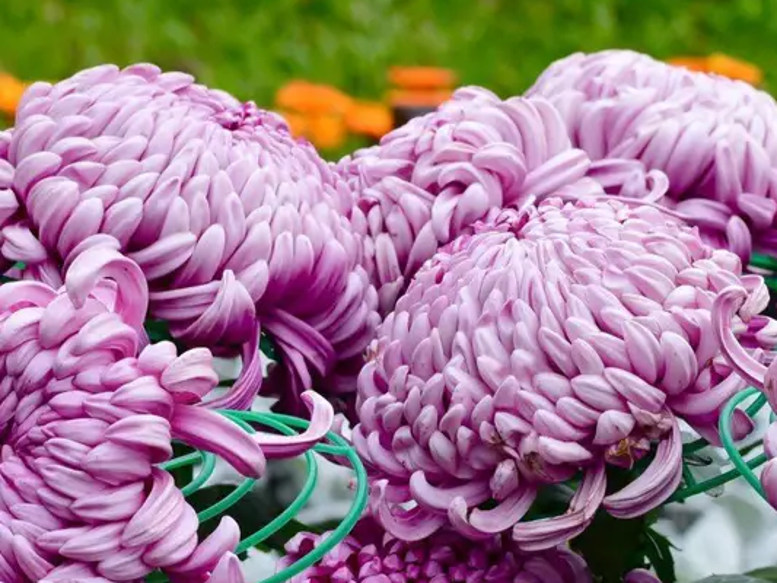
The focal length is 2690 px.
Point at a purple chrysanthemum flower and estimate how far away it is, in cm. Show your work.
Location: (547, 370)
Opposite edges: (372, 487), (731, 254)
Size in pixels = sqrt((731 - 372)^2 + (487 - 254)^2) = 428 px
Actual size: about 15.2 cm
Depth = focal length * actual size / size in pixels = 2690 * 15.2 / 428 = 95.5 cm
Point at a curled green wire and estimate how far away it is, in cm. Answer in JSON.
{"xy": [284, 519], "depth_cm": 89.5}
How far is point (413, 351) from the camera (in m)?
0.978
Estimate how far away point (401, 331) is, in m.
0.988
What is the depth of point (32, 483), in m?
0.860
